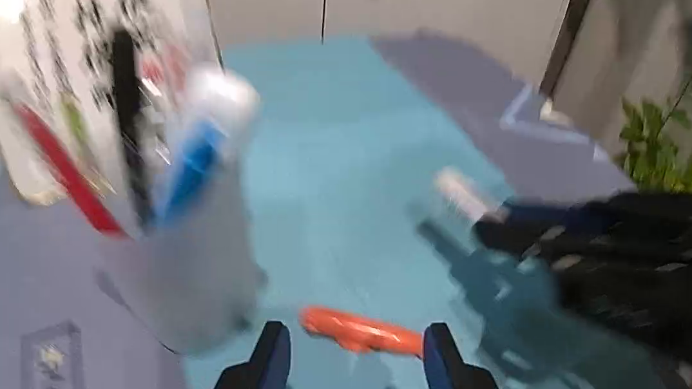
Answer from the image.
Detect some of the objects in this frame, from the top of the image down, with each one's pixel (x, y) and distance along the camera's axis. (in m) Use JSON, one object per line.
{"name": "black pen", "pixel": [127, 93], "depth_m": 0.134}
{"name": "red pen", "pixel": [62, 165], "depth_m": 0.112}
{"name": "white pen holder", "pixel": [193, 281], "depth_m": 0.143}
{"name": "orange marker", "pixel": [352, 332], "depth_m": 0.188}

